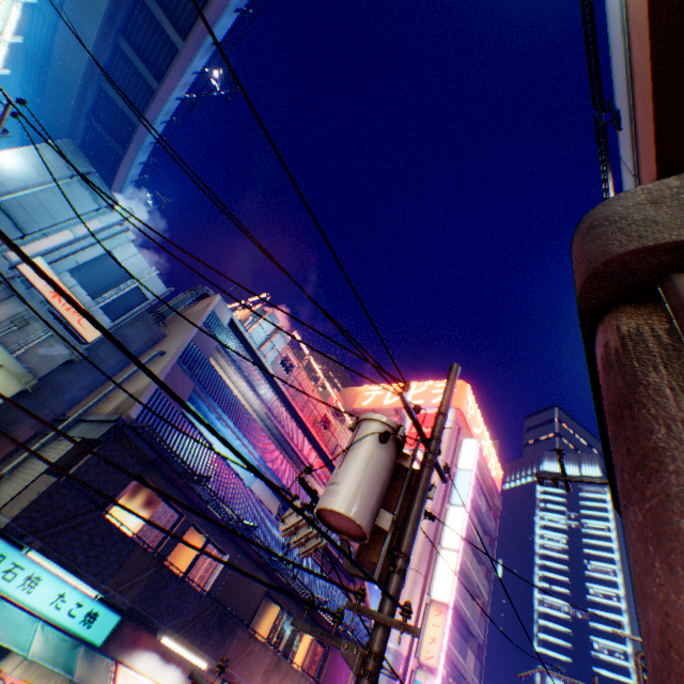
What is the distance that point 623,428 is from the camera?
232 cm

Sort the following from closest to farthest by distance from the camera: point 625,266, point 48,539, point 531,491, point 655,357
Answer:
point 655,357 → point 625,266 → point 48,539 → point 531,491

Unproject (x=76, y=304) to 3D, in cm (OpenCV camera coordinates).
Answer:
(-163, -23, 210)

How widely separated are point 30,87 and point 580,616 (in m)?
96.4

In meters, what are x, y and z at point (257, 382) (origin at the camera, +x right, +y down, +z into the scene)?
(-4.71, 2.22, 18.95)

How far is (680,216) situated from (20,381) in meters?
14.3

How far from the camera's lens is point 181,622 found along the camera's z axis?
32.4 ft

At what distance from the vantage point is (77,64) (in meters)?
21.7

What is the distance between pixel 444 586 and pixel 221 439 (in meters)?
27.3

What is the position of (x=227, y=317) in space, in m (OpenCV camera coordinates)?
(-6.46, -1.35, 19.23)

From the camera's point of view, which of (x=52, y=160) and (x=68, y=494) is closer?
(x=68, y=494)

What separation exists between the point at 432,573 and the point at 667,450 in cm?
2788

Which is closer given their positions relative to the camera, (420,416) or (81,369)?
(81,369)

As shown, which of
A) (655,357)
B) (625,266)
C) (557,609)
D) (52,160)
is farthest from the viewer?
(557,609)

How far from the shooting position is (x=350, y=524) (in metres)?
4.48

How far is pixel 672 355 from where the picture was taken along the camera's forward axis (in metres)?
2.43

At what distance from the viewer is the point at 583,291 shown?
325cm

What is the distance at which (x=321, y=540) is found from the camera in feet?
17.9

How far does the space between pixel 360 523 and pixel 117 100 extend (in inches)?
1237

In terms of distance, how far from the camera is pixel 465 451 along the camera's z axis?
31.3 m

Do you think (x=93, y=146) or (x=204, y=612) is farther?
(x=93, y=146)

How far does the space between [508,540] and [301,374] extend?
70.5 metres

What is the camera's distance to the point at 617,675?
50188 millimetres
